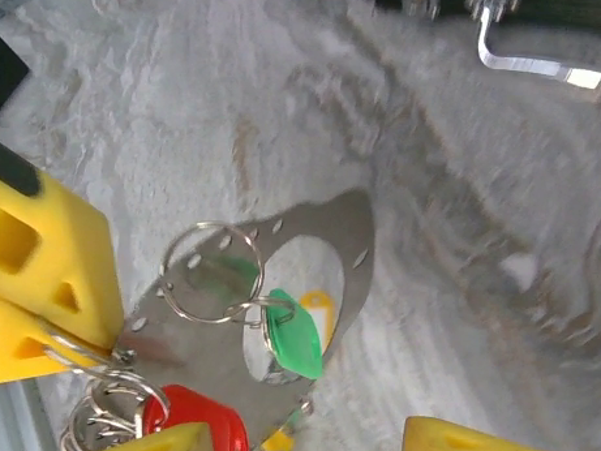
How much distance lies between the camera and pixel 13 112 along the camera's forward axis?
1.534 ft

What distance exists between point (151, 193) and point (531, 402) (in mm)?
285

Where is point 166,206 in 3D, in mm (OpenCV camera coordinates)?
(-98, -13, 372)

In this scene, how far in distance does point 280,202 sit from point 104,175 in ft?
0.50

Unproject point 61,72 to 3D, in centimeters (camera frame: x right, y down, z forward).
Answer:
(-22.0, -14.1, 47.5)

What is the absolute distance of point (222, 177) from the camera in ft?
1.22

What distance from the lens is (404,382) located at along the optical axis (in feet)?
0.90

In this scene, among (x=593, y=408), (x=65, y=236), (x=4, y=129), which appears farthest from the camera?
(x=4, y=129)

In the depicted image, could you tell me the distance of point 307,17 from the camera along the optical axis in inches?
16.66

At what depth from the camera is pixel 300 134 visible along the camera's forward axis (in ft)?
1.21

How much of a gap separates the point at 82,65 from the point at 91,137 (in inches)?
3.54

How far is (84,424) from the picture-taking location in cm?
11.5

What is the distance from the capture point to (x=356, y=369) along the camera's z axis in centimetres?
28.3

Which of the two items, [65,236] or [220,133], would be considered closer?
[65,236]

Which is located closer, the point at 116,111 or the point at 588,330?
the point at 588,330

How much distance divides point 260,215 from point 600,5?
25.0 centimetres

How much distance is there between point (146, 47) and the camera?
0.46 metres
